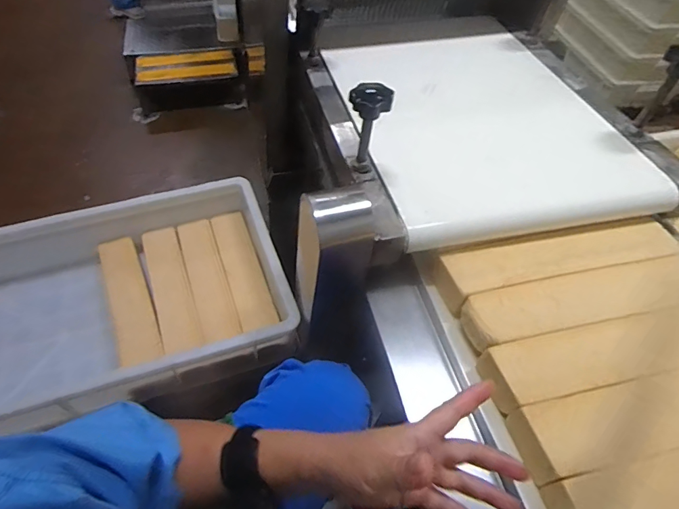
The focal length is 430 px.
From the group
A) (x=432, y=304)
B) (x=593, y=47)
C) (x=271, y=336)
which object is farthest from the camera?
(x=593, y=47)

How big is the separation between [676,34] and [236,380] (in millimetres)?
2447

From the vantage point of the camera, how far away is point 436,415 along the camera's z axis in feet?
1.128

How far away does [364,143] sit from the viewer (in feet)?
2.058

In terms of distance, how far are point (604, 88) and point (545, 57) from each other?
5.746 ft

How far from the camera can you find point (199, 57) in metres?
2.062

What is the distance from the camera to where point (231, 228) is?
94.2 centimetres

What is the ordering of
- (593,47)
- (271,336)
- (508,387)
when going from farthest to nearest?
(593,47) > (271,336) > (508,387)

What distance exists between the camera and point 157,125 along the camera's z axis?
2.005 m

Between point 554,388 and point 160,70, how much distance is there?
216.9cm

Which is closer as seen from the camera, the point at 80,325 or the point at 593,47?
the point at 80,325

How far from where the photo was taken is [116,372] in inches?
24.71

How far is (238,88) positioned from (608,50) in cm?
185.8

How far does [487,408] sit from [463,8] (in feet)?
3.253

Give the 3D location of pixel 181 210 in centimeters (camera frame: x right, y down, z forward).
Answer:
(-35.2, -9.6, 90.2)

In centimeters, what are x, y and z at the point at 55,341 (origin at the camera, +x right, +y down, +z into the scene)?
(-54.3, 16.7, 74.9)

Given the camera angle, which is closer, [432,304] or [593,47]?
[432,304]

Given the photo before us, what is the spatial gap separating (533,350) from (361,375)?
0.290 meters

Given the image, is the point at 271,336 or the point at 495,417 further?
the point at 271,336

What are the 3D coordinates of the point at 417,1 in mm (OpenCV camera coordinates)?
(187, -637, 1106)

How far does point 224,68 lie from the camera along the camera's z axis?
2095 millimetres

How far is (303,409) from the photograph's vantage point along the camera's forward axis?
0.528m

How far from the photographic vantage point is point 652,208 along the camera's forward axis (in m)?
0.705
